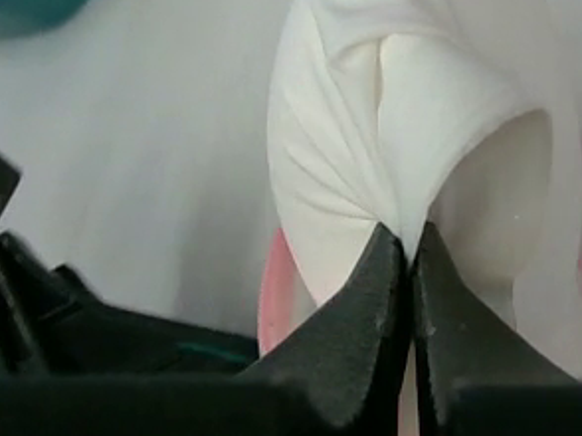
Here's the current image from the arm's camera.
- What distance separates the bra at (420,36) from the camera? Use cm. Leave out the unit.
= 14.6
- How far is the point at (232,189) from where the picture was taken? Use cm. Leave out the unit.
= 46.2
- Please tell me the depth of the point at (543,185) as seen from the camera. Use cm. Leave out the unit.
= 15.8
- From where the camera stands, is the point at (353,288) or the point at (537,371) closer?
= point at (537,371)
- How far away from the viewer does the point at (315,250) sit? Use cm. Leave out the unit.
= 16.0
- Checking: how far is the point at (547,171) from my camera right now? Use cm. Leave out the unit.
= 15.8
